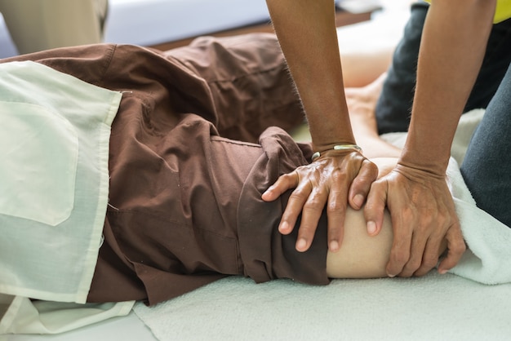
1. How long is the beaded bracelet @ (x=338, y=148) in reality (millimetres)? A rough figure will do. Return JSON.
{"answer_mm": 63}
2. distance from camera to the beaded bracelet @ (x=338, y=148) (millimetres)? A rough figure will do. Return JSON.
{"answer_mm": 1105}
